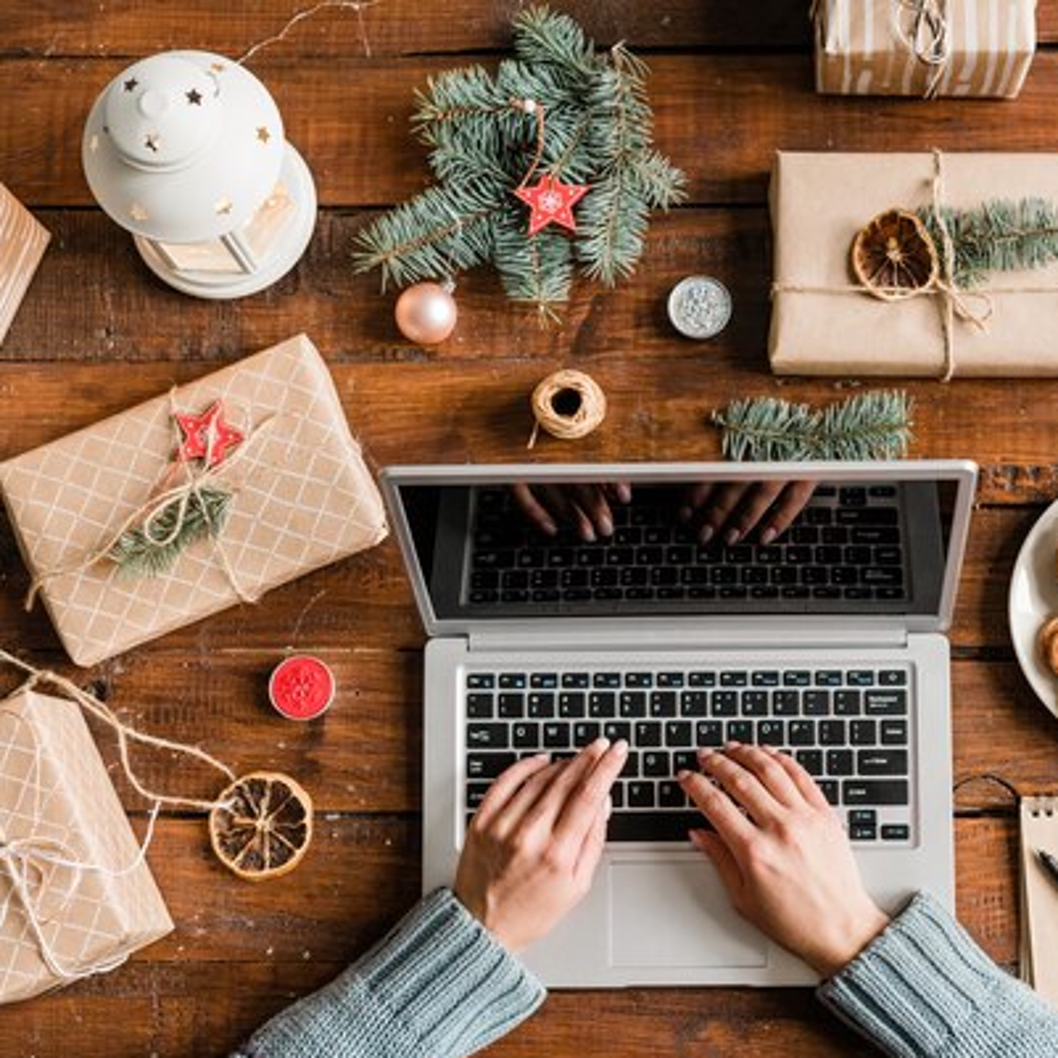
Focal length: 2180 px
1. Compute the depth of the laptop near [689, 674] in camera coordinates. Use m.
1.33m.
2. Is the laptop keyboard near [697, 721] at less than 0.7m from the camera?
No.
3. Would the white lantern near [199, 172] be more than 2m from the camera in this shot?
No.
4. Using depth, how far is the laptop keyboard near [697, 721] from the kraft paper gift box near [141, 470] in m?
0.38m.
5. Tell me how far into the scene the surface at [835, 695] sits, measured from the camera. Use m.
1.33m.
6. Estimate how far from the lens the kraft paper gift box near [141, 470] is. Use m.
1.35m.
